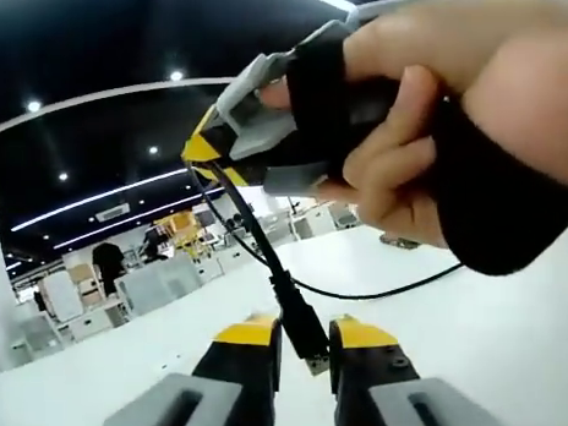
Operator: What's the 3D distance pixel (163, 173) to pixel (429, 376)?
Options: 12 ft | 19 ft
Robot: 19 ft
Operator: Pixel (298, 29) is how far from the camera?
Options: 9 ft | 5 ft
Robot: 9 ft
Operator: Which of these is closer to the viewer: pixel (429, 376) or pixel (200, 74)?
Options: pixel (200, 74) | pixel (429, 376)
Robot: pixel (429, 376)
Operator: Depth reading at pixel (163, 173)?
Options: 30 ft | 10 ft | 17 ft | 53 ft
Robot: 17 ft
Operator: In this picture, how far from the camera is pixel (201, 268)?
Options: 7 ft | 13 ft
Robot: 7 ft
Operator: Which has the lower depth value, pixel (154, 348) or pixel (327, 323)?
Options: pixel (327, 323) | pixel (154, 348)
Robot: pixel (327, 323)
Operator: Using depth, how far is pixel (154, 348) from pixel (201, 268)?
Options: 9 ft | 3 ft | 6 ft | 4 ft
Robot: 6 ft
